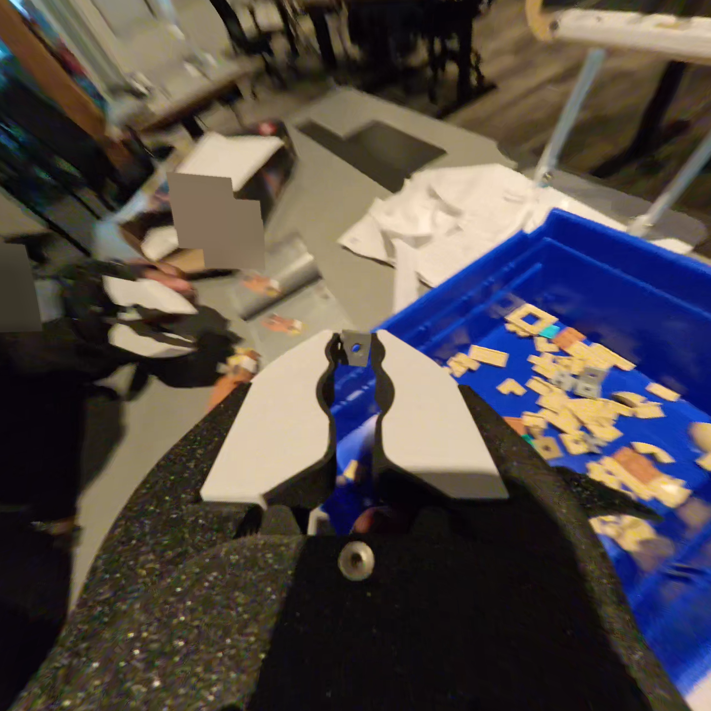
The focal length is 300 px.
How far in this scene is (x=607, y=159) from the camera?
153.7 centimetres

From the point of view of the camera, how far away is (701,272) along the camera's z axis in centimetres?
18.6

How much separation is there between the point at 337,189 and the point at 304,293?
0.260 m

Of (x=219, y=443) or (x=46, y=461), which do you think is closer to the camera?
(x=219, y=443)

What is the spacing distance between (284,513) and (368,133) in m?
0.764

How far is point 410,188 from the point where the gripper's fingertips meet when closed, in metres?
0.408

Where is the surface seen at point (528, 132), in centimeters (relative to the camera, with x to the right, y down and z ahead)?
(105.2, -135.8, 181.6)

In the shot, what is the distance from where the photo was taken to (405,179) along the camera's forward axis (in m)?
0.508

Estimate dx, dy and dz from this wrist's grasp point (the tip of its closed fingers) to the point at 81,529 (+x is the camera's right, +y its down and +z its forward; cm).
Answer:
(-29.6, 19.8, 17.9)

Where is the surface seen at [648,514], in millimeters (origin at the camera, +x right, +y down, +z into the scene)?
(159, 86, 162)

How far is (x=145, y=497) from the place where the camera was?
62mm

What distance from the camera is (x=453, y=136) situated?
1.772 feet

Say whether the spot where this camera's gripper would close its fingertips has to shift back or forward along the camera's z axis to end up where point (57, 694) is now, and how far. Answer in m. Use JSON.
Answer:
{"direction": "back", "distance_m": 0.105}

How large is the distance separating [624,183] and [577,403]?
1.817m

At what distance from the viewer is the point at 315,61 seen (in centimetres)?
365.4

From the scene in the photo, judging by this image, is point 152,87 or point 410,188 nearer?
point 410,188

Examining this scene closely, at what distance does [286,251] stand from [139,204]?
36.3 cm

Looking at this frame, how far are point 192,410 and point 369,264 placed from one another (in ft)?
0.988

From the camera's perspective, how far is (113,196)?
6.292 ft

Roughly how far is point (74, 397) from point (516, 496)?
549mm

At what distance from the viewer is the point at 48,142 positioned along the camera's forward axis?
1592 mm

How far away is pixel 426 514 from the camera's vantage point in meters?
0.060

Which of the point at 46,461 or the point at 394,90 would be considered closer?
the point at 46,461

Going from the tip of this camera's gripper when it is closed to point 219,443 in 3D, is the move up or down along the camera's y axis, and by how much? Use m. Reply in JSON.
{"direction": "down", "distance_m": 0.031}

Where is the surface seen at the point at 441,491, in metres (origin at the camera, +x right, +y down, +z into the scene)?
(0.019, 0.030, 0.064)

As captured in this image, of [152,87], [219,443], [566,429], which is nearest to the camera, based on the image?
[219,443]

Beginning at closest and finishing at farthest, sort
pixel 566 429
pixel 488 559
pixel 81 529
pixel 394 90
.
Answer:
pixel 488 559 → pixel 566 429 → pixel 81 529 → pixel 394 90
